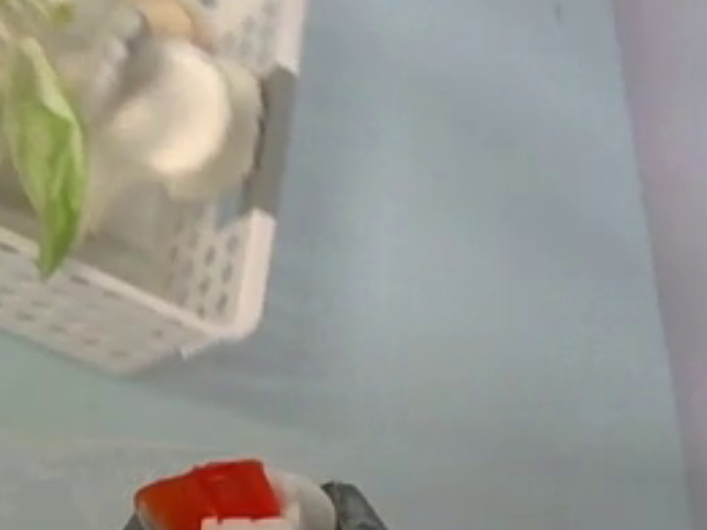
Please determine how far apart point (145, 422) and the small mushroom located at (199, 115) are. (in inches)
roughly 5.4 inches

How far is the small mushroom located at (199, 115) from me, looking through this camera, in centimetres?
roughly 48.3 centimetres

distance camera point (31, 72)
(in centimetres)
roughly 40.5 centimetres

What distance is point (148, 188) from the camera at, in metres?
roughly 0.531 metres

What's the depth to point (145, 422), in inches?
roughly 20.2 inches

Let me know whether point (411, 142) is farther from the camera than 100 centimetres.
no

